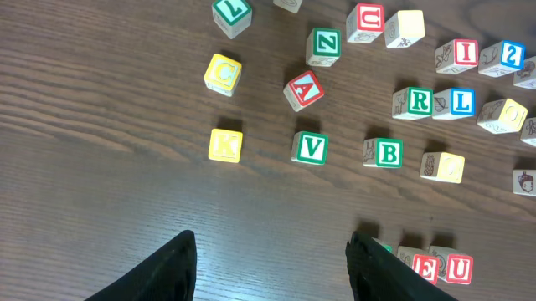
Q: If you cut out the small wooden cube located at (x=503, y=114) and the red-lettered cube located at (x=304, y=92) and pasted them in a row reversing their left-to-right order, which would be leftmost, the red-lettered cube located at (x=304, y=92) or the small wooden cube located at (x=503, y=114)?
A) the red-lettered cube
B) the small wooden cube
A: B) the small wooden cube
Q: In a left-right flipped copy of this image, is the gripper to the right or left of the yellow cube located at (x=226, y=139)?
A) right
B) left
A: B) left
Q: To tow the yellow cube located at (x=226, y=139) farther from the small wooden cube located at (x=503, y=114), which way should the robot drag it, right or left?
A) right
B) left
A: B) left
